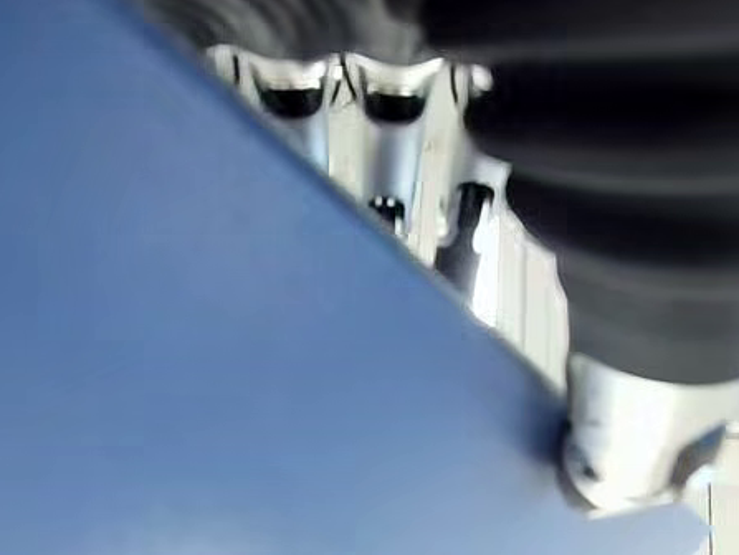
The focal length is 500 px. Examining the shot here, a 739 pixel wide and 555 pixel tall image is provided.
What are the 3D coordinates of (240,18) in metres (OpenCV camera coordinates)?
(-0.020, -0.040, 0.084)

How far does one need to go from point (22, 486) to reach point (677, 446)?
0.311ft

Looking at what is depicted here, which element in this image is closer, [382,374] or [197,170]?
[197,170]

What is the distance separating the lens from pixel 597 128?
52mm

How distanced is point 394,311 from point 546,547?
0.325 feet

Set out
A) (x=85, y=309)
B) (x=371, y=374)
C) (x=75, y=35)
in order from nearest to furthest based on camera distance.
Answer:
(x=75, y=35), (x=85, y=309), (x=371, y=374)

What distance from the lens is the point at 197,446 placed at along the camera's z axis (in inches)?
2.97

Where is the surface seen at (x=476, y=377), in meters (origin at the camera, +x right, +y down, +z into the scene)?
(0.021, 0.020, 0.096)

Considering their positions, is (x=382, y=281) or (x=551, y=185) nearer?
(x=551, y=185)

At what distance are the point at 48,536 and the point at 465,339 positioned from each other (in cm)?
7.4

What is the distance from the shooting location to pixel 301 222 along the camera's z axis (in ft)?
0.200

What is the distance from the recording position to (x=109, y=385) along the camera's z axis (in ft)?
0.223

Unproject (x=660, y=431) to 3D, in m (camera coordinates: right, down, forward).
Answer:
(0.044, 0.023, 0.073)

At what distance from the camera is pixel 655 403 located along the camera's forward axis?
0.231 feet

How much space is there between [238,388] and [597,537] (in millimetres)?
129

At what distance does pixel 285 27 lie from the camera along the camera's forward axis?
0.289ft

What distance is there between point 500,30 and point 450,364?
0.057 meters

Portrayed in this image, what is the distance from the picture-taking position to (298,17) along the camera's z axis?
0.084 meters

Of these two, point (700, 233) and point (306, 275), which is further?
point (306, 275)

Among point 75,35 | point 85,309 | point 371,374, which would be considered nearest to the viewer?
point 75,35

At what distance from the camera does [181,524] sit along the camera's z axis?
77 millimetres

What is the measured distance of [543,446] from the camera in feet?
0.356

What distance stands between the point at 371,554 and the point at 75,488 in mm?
60
